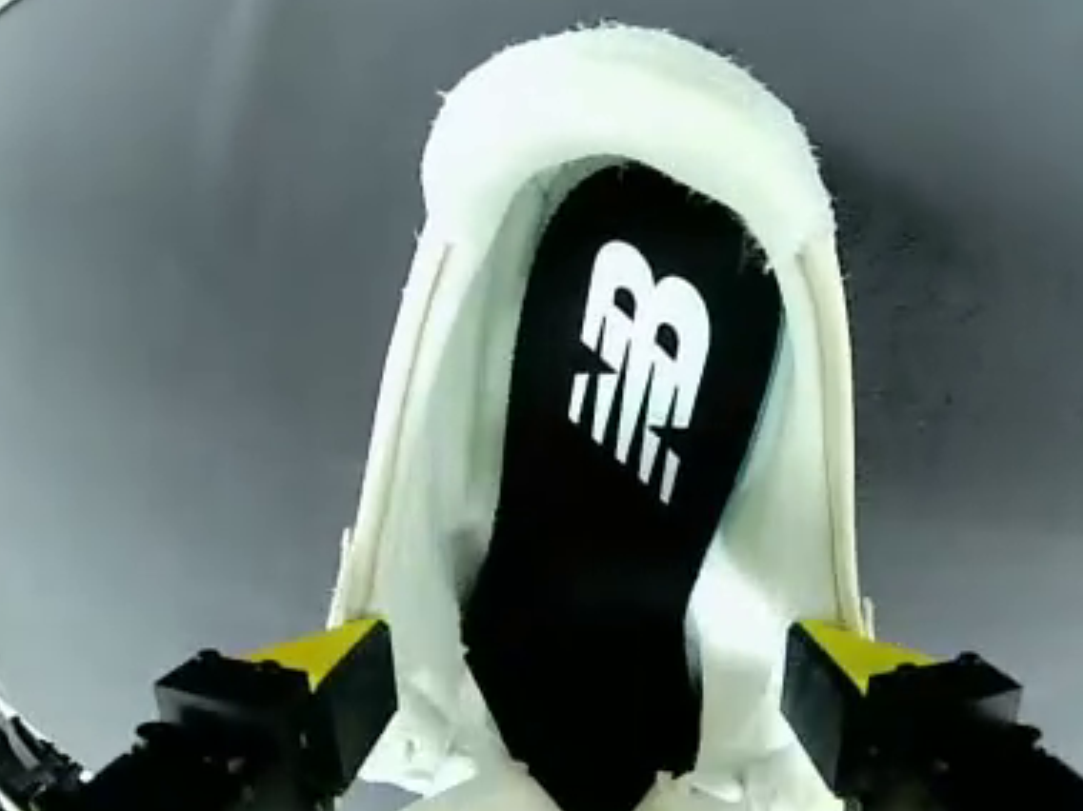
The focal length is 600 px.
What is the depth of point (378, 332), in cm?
18.3
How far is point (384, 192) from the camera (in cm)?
16.9
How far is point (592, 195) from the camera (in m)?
0.12
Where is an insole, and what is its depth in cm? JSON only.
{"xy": [652, 306], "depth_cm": 12.9}
